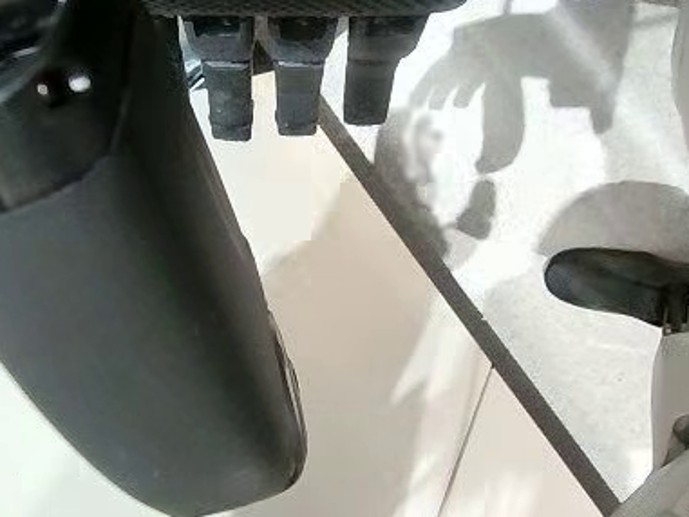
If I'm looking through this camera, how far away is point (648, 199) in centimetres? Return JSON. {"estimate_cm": 66.7}
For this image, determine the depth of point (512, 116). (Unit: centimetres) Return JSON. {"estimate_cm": 68.2}
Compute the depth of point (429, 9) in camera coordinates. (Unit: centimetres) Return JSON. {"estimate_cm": 8.4}
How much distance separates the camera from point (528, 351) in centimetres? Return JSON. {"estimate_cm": 76.0}
